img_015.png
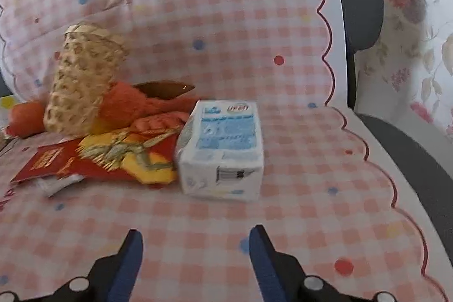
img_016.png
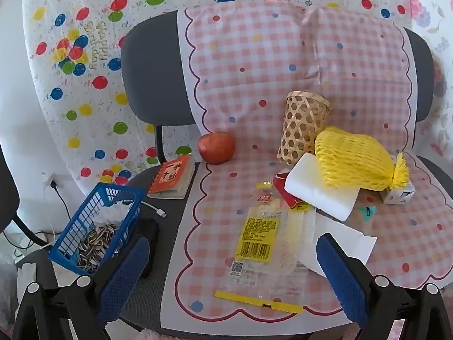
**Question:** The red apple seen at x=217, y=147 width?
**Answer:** 3.3 in

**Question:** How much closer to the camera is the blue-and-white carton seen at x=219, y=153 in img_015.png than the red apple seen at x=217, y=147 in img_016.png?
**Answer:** 9.1 in

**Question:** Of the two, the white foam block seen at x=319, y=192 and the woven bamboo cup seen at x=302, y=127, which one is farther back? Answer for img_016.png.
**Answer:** the woven bamboo cup

